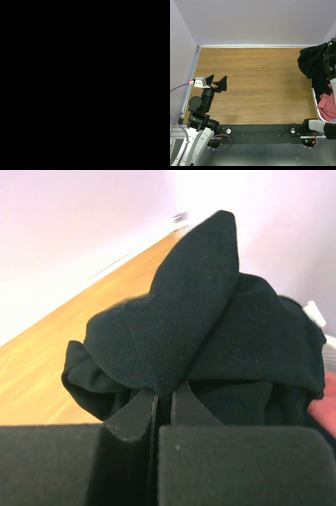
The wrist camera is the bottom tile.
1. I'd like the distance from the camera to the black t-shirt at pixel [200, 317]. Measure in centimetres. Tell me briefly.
From the viewpoint of this photo, the black t-shirt at pixel [200, 317] is 11.8cm away.
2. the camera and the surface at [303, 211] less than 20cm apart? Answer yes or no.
No.
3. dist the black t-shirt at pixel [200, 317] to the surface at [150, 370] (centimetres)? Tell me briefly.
The black t-shirt at pixel [200, 317] and the surface at [150, 370] are 3.1cm apart.
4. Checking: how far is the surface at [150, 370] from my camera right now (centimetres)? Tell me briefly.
The distance from the camera to the surface at [150, 370] is 10.9cm.
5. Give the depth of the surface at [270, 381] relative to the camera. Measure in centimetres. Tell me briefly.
Relative to the camera, the surface at [270, 381] sits at a depth of 13.8cm.
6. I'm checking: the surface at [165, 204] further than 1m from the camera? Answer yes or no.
No.
